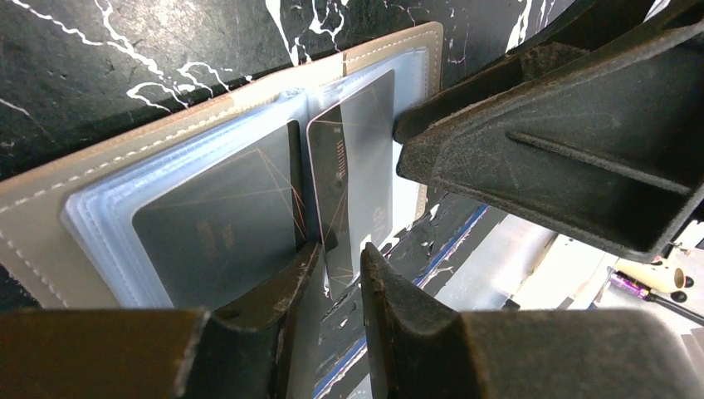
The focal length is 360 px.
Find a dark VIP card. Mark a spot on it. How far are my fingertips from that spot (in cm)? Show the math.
Where the fingertips would meet: pixel (339, 245), depth ≈ 14.9 cm
Dark VIP card: pixel (221, 229), depth ≈ 10.9 cm
Ahead = object depth − fingertip depth = 10.9 − 14.9 = -4.0 cm
Right of the fingertips ≈ -3.5 cm
Down from the fingertips ≈ -1.0 cm
Straight-line distance = √(ahead² + right² + down²) = √((-4.0)² + (-3.5)² + (-1.0)²) = 5.4 cm
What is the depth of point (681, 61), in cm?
9.4
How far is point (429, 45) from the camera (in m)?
0.15
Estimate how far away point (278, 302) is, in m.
0.08
